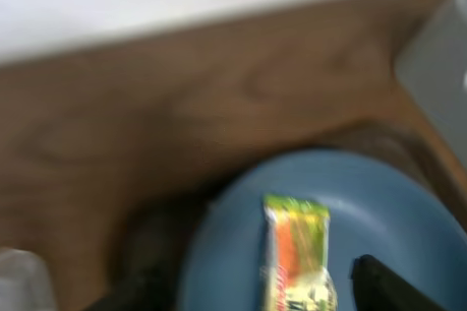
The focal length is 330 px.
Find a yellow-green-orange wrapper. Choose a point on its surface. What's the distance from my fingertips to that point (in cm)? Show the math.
Where the fingertips would meet: at (256, 273), depth ~ 9.5 cm
Yellow-green-orange wrapper: at (294, 267), depth ~ 24.6 cm
Forward = object depth - fingertip depth = 24.6 - 9.5 = 15.1 cm
Right of the fingertips ~ 2.7 cm
Down from the fingertips ~ 4.9 cm
Total distance = sqrt(forward**2 + right**2 + down**2) = sqrt(15.1**2 + 2.7**2 + 4.9**2) = 16.1 cm
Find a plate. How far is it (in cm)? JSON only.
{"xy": [400, 226], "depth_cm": 26.4}
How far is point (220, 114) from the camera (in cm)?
32.0
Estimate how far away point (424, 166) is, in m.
0.32
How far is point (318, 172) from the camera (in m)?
0.26
